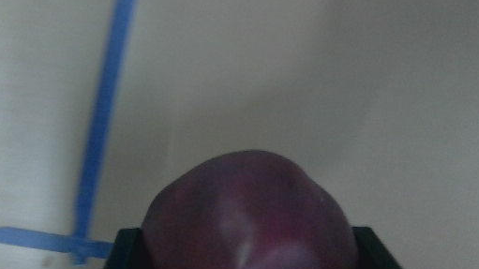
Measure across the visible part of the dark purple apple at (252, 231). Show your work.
Physical size ≈ 6.5 cm
Endpoints: (143, 231), (351, 231)
Apparent size = 351 − 143 = 208 px
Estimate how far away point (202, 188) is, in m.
0.139
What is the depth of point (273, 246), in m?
0.115
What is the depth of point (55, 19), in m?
0.223
